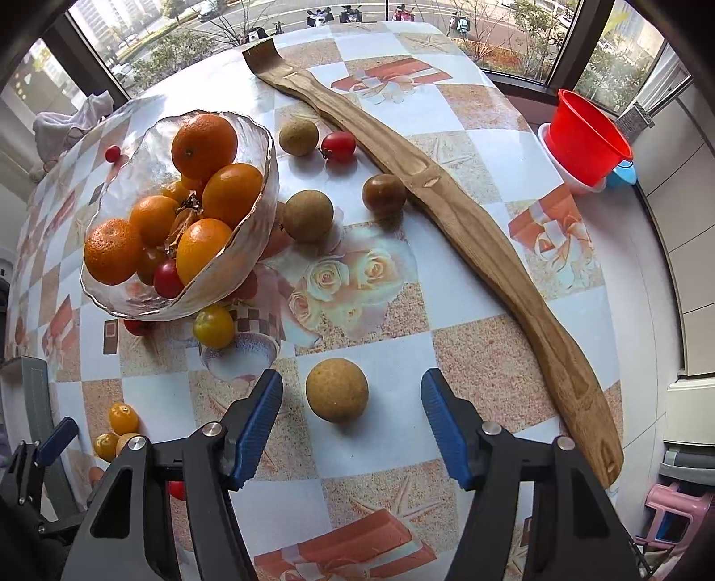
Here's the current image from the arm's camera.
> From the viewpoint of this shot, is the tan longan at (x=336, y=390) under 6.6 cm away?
No.
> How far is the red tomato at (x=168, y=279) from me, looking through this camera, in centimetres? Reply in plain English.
The red tomato at (x=168, y=279) lies at roughly 12.0 cm from the camera.
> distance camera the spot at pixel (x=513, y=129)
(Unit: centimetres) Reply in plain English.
The spot at pixel (x=513, y=129) is at a depth of 14.6 cm.
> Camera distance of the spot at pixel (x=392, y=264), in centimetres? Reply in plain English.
The range from the camera to the spot at pixel (x=392, y=264) is 13.5 cm.
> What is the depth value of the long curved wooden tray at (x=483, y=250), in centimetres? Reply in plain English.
Along the camera's viewing axis, the long curved wooden tray at (x=483, y=250) is 12.1 cm out.
